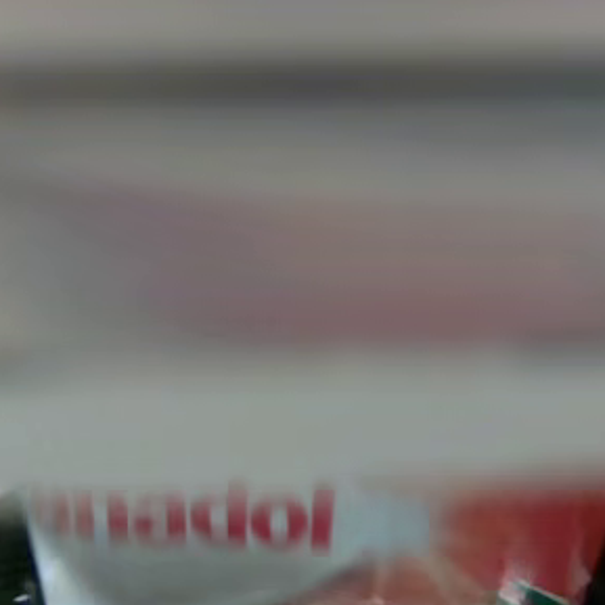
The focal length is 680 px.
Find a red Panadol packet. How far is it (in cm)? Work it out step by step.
Position in the image: (386, 559)
Edge pixels: (36, 559), (595, 559)
Size in the image = 595 - 36 = 559 px
True size ≈ 5.8 cm
Distance = focal length × true size / size in the image = 680 × 5.8 / 559 = 7.1 cm
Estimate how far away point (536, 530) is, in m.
0.07
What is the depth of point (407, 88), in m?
0.10
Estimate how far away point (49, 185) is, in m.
0.10
